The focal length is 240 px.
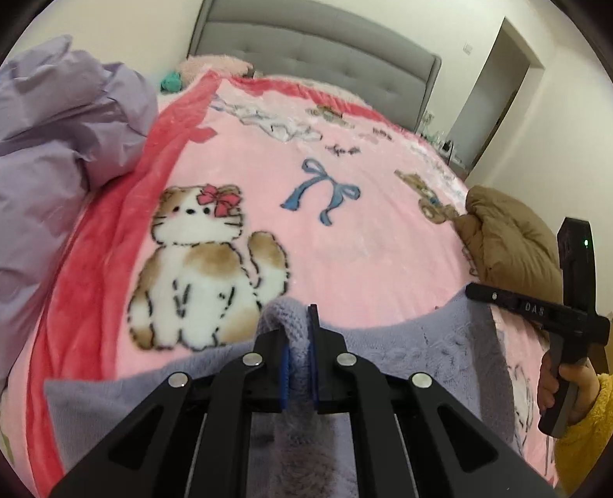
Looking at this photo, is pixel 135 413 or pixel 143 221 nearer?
pixel 135 413

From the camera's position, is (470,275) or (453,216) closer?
(470,275)

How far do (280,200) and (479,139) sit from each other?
312.5 cm

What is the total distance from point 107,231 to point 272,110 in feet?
2.016

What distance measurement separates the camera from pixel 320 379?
0.221 ft

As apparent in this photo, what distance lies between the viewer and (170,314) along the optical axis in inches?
7.36

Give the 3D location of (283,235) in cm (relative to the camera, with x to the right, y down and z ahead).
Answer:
(-2.9, -1.7, 29.9)

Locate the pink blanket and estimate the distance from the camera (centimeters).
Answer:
[345, 244], 32.5 centimeters

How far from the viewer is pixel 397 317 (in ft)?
0.883

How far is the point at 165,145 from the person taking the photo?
1.166ft

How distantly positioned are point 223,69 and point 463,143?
269.9cm

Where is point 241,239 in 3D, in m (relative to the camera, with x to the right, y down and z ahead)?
(-0.076, -0.011, 0.272)

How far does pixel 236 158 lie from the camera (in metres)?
0.394

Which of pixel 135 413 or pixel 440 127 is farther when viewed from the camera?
pixel 440 127

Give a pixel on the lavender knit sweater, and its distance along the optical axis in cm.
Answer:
[423, 353], 17.6 cm

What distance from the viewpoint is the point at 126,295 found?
0.591ft

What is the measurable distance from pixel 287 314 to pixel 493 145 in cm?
288.9

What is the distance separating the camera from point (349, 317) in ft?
0.816

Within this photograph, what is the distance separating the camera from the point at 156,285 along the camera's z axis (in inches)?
7.86
